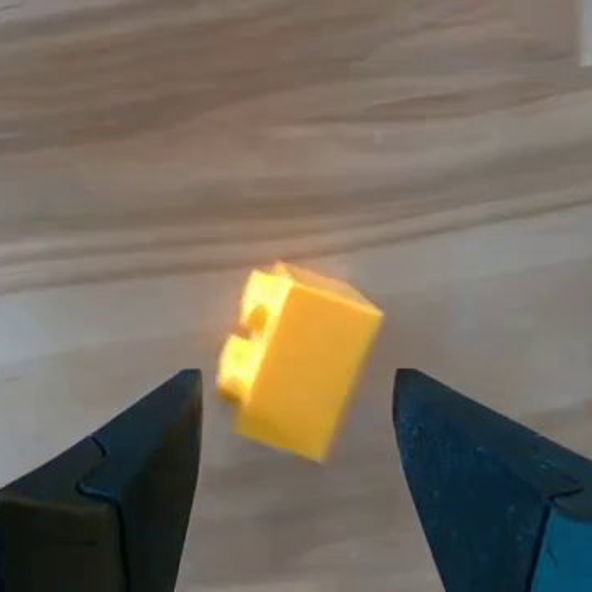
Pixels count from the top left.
Question: Distance, please: fingertips to the small yellow studded brick at 303,379. (in inches)
Answer: about 0.3 in

